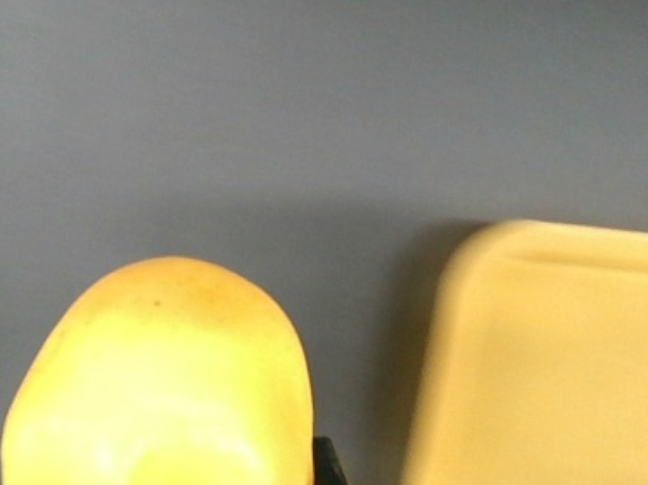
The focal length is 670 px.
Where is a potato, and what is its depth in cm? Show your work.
Location: (158, 446)
Opposite edges: (0, 454), (311, 454)
Apparent span = 311 − 0 = 311 px
Actual span ≈ 5.5 cm
Distance from the camera = focal length × actual span / apparent span = 670 × 5.5 / 311 = 11.8 cm
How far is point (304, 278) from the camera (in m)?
0.34
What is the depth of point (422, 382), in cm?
35.1
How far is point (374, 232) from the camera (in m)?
0.33
